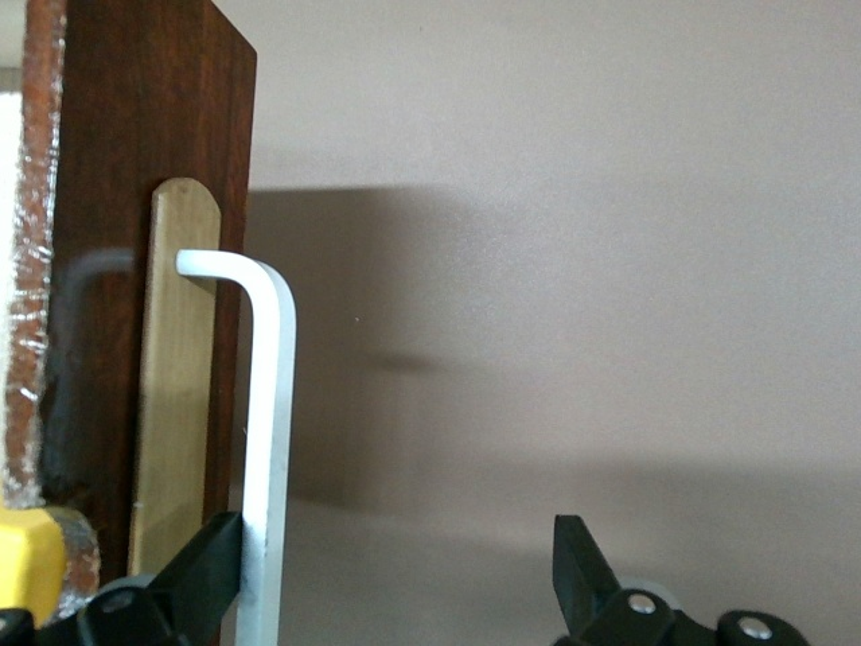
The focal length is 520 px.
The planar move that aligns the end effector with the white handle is 33 mm left and 69 mm up.
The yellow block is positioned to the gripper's left.
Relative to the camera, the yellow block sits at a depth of 113 mm.
